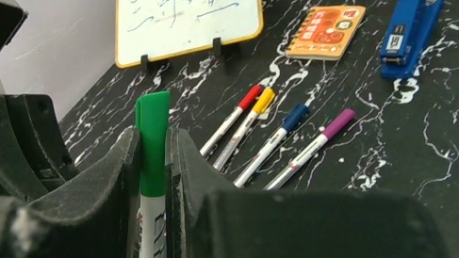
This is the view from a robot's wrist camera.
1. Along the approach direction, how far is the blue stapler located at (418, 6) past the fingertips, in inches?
Close to 9.8 inches.
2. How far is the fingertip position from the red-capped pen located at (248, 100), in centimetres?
Something like 36.1 centimetres.
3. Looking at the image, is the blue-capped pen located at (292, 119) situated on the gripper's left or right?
Right.
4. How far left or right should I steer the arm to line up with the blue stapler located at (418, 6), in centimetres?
My estimate is 28.3 centimetres right.
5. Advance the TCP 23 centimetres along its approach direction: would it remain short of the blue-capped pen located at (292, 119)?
no
